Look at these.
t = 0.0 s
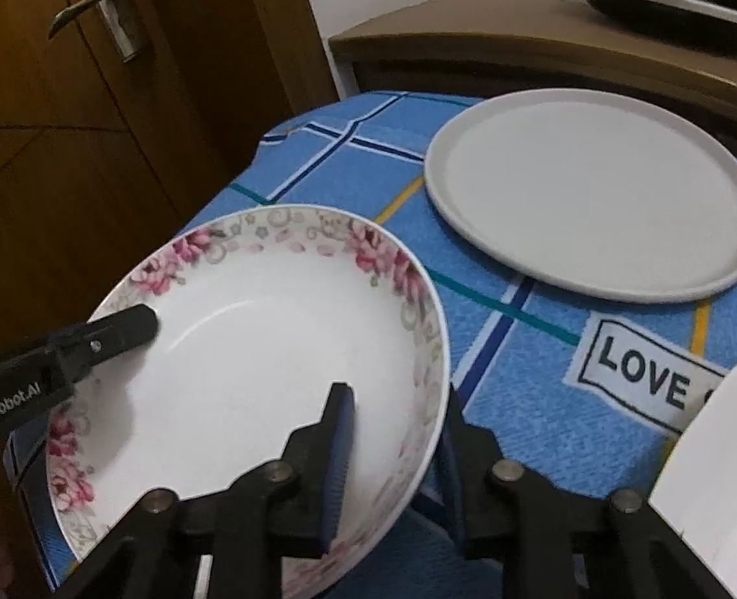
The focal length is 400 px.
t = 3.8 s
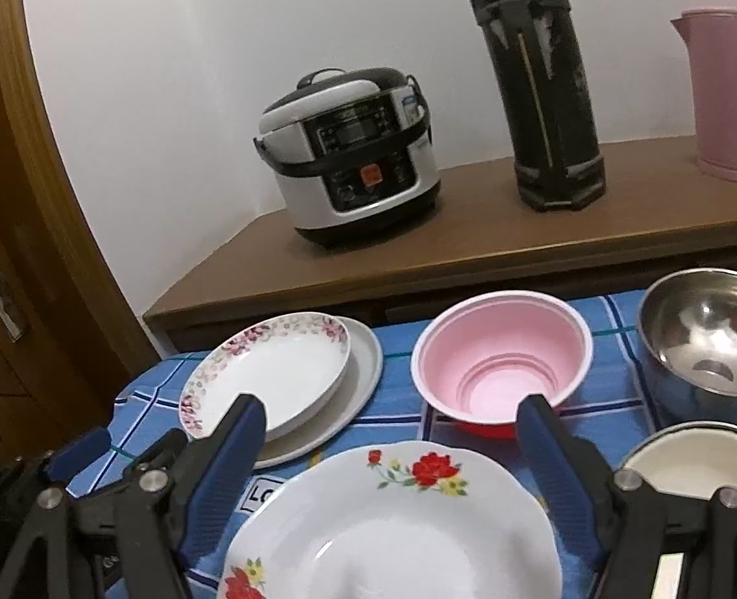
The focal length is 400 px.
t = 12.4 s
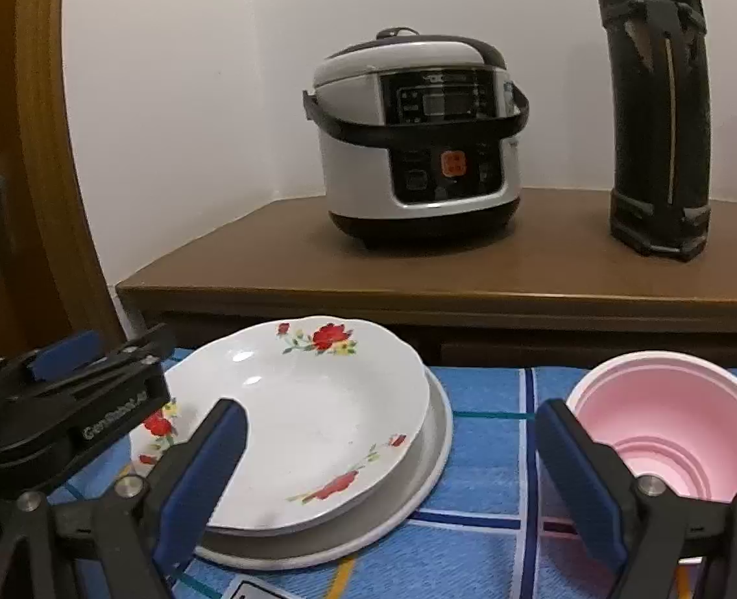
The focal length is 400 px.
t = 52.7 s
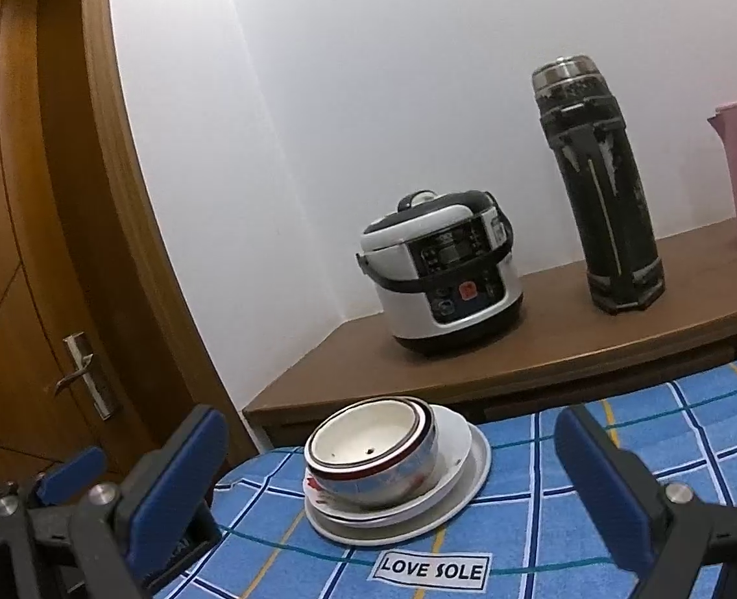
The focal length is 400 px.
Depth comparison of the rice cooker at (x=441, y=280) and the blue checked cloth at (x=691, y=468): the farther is the rice cooker.
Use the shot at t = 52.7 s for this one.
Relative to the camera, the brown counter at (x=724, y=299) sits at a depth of 33.9 cm.
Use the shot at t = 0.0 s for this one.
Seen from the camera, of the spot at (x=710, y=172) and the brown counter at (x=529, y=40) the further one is the brown counter at (x=529, y=40).
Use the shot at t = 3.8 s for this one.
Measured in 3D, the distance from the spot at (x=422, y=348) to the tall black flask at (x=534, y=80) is 28.7 cm.
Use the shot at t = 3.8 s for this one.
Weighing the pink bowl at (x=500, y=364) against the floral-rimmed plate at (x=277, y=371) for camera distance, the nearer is the pink bowl.
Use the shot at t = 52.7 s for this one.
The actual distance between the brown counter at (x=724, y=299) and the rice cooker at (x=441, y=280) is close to 37.6 cm.
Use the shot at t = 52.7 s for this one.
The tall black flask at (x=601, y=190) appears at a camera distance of 39.1 cm.
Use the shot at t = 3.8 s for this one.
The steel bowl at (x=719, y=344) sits 19.2 cm from the camera.
